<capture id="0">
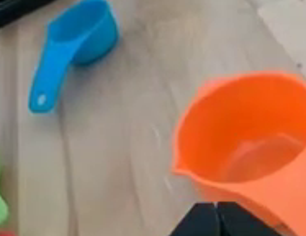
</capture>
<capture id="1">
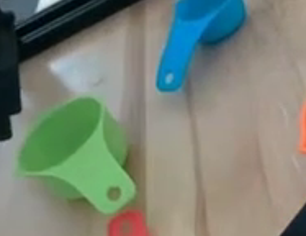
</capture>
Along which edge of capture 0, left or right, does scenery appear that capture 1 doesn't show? right
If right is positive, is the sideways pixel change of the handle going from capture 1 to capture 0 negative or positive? negative
